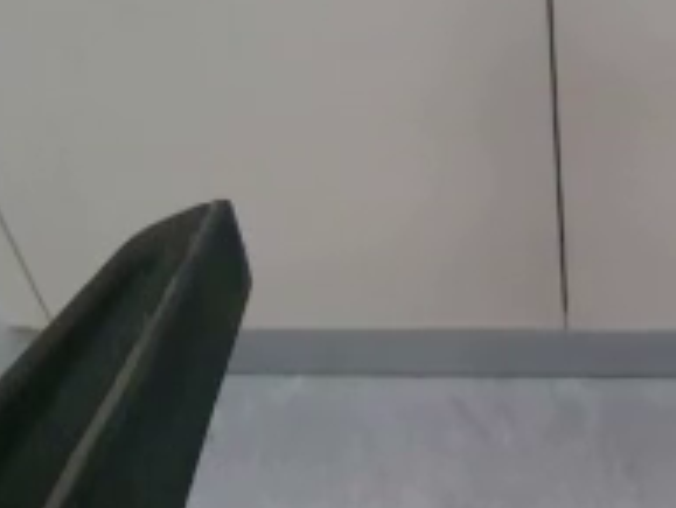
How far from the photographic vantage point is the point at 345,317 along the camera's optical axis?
0.930m

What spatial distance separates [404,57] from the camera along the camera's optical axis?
0.743m

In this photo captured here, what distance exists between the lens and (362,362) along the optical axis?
105.2 centimetres

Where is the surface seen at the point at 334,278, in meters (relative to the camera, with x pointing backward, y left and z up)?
(-0.901, -0.001, -0.019)

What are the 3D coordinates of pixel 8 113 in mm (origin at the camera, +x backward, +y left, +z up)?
(-844, 215, 95)

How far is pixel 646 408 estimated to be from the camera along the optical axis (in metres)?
0.965

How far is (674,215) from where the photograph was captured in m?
0.793

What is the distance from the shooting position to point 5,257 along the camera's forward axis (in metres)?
0.950

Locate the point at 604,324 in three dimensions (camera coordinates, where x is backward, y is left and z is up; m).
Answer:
(-0.887, -0.211, -0.055)

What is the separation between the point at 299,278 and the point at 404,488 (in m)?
0.202

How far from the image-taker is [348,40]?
74.4 centimetres

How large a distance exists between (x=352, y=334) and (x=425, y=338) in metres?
0.063

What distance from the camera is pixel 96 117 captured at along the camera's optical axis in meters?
0.829

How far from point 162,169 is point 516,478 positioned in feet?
1.227

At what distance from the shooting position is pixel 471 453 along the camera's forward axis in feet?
3.179
